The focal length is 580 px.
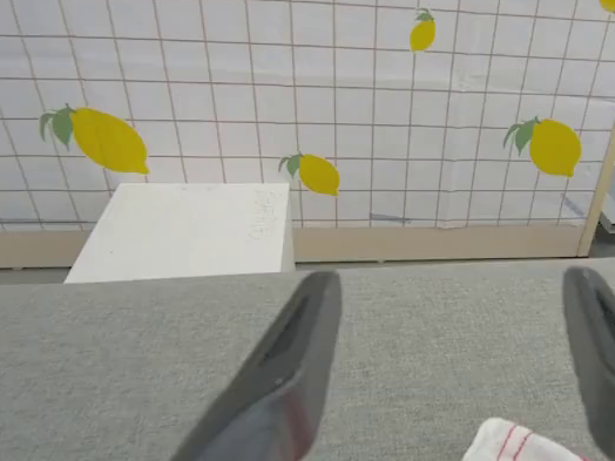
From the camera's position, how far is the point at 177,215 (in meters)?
0.762

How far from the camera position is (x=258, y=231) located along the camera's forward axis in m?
0.720

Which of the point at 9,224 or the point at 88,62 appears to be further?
the point at 9,224

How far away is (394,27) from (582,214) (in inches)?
15.95

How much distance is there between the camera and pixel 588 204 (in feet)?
2.671

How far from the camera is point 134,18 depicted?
0.698 meters

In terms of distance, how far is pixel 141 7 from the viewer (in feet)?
2.271

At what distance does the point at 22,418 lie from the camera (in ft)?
0.794

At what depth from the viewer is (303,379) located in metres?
0.093

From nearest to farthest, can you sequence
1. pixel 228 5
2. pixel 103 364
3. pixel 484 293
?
pixel 103 364 < pixel 484 293 < pixel 228 5

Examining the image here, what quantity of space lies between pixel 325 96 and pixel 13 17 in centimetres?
34.6

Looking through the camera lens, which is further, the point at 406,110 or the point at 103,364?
the point at 406,110

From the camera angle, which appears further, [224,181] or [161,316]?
[224,181]

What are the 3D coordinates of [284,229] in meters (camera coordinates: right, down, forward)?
(-0.026, -0.002, 0.723)

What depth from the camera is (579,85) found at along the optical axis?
2.338 ft

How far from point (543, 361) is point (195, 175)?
63.5 centimetres

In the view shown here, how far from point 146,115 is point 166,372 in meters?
0.562

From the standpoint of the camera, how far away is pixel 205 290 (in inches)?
12.13

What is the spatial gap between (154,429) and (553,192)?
0.722m

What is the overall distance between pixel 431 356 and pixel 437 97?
0.545m

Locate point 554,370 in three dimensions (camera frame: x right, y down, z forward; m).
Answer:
(0.108, 0.062, 0.237)

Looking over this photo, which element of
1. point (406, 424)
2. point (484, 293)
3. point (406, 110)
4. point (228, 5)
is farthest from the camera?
point (406, 110)

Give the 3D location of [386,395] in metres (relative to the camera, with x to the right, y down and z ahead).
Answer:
(0.032, 0.068, 0.234)
